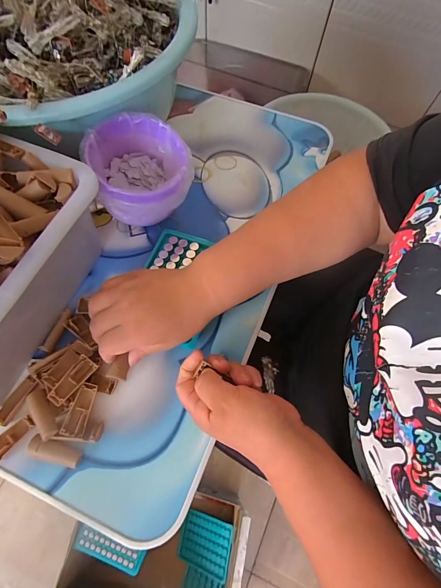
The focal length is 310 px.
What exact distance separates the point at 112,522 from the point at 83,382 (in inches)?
5.07

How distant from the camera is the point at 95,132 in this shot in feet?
1.123

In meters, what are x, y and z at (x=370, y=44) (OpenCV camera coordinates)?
(0.445, -0.744, 0.923)

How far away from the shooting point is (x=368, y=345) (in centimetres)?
26.2

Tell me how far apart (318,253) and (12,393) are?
0.351m

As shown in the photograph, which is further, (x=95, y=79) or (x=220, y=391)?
(x=95, y=79)

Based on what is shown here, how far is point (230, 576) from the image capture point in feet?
1.948

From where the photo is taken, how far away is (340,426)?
329mm

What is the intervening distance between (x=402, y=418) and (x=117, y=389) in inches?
10.07

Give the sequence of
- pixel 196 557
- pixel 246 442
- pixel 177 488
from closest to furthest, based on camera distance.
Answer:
pixel 246 442 → pixel 177 488 → pixel 196 557

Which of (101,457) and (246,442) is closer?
(246,442)

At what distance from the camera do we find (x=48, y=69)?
32.5 centimetres

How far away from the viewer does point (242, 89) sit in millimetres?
1194

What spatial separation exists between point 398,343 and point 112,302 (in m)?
0.241

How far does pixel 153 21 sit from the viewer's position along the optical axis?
380 mm

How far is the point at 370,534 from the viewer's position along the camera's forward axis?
21.7 centimetres

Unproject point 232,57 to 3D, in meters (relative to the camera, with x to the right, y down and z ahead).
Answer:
(0.044, -0.850, 1.114)

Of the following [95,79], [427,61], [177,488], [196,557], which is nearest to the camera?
[177,488]

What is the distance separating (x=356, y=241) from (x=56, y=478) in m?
0.376

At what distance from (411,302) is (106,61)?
0.401 meters

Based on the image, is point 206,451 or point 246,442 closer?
point 246,442

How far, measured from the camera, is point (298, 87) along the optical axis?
3.600 ft

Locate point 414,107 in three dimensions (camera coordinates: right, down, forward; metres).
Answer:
(0.607, -0.583, 0.970)
